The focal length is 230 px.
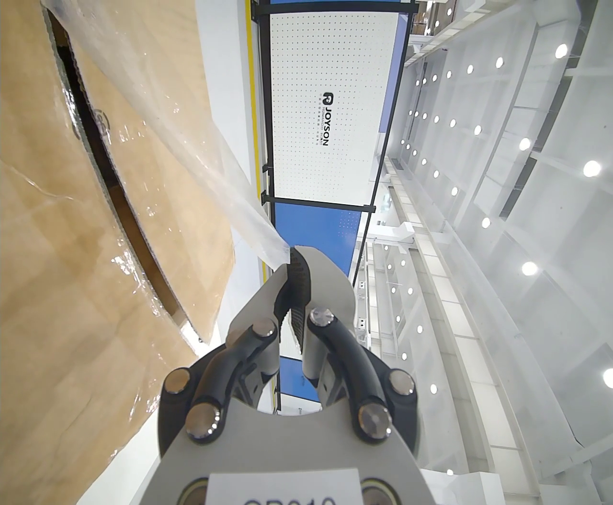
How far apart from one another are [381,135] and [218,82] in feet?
4.34

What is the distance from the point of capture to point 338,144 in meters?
2.07

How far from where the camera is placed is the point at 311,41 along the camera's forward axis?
167.5 cm

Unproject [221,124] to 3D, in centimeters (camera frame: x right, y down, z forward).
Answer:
(-52.4, -87.5, 153.0)

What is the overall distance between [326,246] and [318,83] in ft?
5.09

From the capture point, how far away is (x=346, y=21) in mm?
1555

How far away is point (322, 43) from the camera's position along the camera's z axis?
1.67 meters

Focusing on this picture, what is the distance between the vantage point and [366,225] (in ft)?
7.95

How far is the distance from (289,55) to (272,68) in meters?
0.17

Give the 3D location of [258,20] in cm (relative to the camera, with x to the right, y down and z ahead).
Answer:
(-30.6, -180.0, 165.7)

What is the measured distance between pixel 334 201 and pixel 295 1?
5.224ft

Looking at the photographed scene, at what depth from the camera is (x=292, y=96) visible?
1.93 metres

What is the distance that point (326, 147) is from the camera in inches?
82.85

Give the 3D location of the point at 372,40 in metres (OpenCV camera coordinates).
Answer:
(0.533, -1.568, 1.587)

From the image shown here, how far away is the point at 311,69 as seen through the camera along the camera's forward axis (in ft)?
5.85

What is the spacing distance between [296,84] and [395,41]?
79.3 centimetres

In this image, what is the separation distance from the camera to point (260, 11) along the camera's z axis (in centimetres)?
161.0

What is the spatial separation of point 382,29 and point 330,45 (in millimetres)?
383
